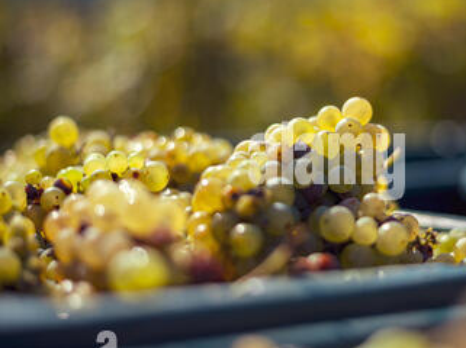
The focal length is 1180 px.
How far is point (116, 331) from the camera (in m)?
0.27
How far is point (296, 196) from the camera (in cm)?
36.0
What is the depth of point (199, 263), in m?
0.32
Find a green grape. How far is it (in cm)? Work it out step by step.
Position in the image: (137, 270)
Opposite edges: (108, 273), (167, 267)
Size in pixels = √((167 − 108)² + (273 − 267)²) = 59 px
True size ≈ 1.5 cm
Depth = focal length × true size ÷ size in pixels = 1180 × 1.5 ÷ 59 = 30.0 cm
